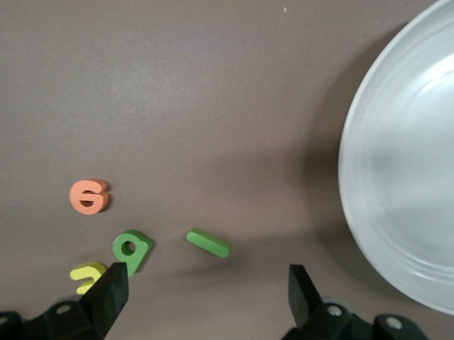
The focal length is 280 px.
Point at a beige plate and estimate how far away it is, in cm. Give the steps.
Pixel: (397, 177)
Opposite edges: (396, 36), (396, 287)
Apparent size = 287 - 36 = 251 px
Actual size ~ 15.0 cm
Depth = focal length * actual size / apparent size = 280 * 15.0 / 251 = 16.7 cm
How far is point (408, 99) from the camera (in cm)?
17.2
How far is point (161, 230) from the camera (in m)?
0.204
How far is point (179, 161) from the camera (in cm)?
19.4
